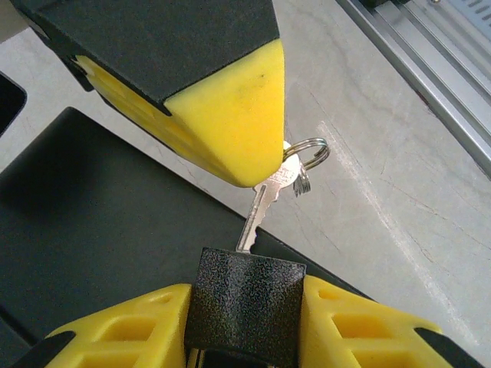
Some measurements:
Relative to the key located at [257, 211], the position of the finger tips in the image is lower.
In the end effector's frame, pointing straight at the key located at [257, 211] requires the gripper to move up.
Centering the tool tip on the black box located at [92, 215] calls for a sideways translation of 5.5 cm left.
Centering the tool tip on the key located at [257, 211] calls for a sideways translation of 0.5 cm right.
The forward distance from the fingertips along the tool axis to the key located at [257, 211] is 1.8 cm.
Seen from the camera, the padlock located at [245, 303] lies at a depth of 8.2 cm.
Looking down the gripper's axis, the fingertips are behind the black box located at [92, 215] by 2.6 cm.
